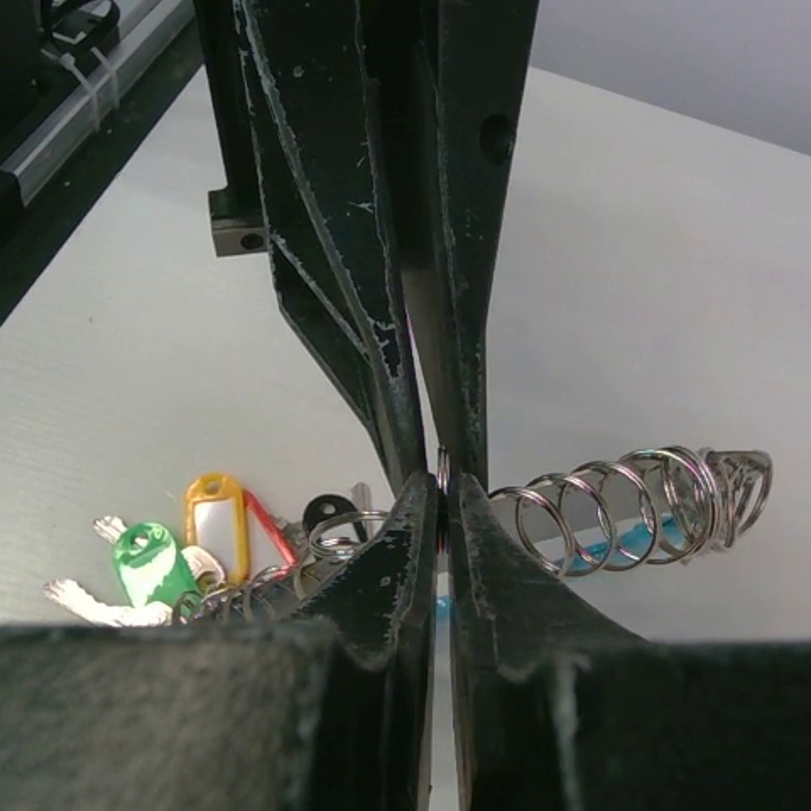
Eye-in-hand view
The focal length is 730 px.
Side to side, the width of the green tag is about 0.02 meters.
From the look of it, the green tag is 0.25 meters from the camera.
